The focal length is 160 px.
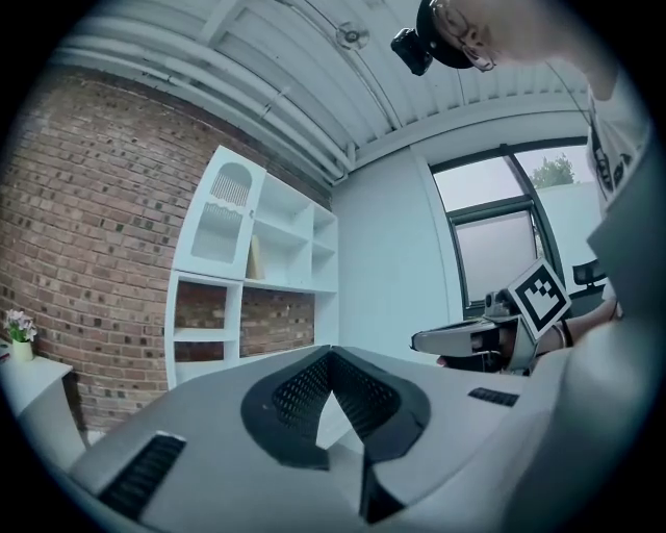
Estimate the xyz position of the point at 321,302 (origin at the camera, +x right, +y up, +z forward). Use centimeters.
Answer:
(-10.2, -29.4, 126.0)

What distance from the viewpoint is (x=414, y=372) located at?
0.07 m

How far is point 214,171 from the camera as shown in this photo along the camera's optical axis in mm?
571

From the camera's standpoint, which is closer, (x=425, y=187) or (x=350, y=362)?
(x=350, y=362)

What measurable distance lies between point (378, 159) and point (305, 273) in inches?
61.02

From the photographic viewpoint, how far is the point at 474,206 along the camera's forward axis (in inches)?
43.39

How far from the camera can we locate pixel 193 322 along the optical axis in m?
0.66

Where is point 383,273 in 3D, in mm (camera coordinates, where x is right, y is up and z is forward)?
(422, -57, 1292)

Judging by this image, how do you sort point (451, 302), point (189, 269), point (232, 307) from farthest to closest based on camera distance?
point (451, 302)
point (232, 307)
point (189, 269)

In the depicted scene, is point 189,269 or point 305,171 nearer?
point 189,269

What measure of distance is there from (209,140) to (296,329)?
5.316 ft

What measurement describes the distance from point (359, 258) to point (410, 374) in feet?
4.64

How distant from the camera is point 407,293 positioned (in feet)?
3.75

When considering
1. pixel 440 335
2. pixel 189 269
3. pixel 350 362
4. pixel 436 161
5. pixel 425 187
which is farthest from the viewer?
pixel 436 161

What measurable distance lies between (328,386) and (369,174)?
190.5 cm

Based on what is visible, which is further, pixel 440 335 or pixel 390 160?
pixel 390 160

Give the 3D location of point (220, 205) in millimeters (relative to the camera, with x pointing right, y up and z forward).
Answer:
(-509, 274, 591)

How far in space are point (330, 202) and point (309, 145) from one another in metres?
0.75

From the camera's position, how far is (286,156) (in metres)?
1.36

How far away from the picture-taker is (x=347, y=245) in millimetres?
1575

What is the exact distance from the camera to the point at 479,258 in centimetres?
109.7

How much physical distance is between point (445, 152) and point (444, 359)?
2.01 metres

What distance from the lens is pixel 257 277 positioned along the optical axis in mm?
722
